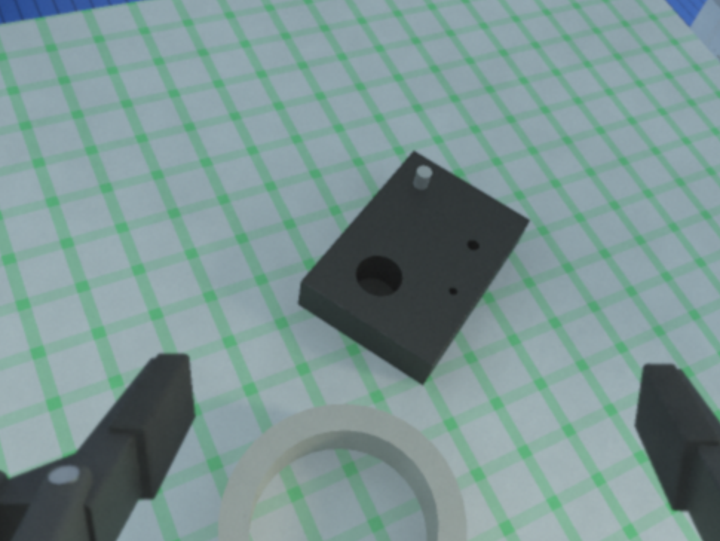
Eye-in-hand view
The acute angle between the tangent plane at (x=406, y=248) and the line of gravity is 90°.
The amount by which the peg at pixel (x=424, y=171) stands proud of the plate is 1 cm.
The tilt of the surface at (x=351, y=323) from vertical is 1°.
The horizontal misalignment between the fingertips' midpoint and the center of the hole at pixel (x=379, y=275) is 13 cm.
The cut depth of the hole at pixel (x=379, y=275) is 2 cm.
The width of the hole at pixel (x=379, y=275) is 2 cm.
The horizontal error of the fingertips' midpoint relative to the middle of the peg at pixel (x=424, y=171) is 19 cm.
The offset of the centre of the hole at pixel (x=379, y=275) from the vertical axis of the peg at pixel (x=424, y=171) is 6 cm.
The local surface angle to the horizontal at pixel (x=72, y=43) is 0°.
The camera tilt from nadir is 32°.
